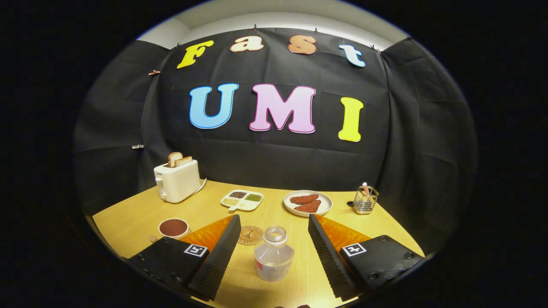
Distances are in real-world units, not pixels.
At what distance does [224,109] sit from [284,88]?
13.54 inches

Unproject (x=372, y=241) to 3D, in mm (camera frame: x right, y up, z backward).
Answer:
(66, -66, -64)

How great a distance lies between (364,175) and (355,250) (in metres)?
0.843

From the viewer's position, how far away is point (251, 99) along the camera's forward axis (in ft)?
2.176

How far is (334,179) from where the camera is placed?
0.744 metres

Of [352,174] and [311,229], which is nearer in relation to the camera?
[311,229]

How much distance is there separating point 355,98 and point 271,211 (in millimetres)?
819

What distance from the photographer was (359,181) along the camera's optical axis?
0.754 metres

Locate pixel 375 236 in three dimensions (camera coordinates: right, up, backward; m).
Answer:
(0.326, -0.293, -0.309)

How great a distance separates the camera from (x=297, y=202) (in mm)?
554

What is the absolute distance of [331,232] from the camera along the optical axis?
0.327 ft

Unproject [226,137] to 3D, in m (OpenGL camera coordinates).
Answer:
(-0.274, 0.135, -0.702)

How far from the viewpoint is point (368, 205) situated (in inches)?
17.67

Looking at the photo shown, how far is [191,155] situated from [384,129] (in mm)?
1225

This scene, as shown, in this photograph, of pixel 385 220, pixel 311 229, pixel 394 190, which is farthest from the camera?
pixel 394 190

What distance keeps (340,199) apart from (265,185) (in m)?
0.401

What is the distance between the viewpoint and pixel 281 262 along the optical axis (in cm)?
15.2

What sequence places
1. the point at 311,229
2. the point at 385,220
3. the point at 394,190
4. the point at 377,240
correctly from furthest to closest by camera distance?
the point at 394,190, the point at 385,220, the point at 311,229, the point at 377,240

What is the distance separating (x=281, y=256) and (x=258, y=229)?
0.228 meters

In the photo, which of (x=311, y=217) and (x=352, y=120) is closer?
(x=311, y=217)

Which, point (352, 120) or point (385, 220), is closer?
point (385, 220)

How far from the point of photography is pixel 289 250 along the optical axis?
0.552ft

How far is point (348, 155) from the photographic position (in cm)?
72.2
